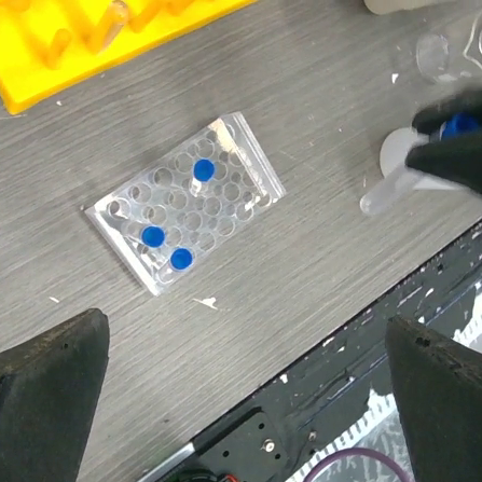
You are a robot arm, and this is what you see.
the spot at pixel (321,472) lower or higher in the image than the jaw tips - Lower.
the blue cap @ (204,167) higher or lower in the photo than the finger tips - Higher.
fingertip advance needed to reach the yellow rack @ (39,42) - 21 cm.
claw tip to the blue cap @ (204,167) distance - 16 cm.
